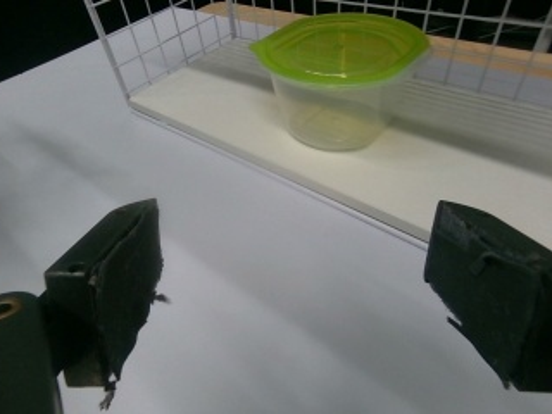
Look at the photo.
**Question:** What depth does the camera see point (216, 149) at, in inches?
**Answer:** Looks like 11.8 inches.

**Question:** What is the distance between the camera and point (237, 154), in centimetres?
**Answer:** Depth: 28.8 centimetres.

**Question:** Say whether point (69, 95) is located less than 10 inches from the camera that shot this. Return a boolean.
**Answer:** False

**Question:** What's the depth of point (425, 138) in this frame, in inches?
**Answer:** The camera is 10.5 inches from point (425, 138).

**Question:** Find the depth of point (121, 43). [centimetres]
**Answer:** Maybe 48.8 centimetres.

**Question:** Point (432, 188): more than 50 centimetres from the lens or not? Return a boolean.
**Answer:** False

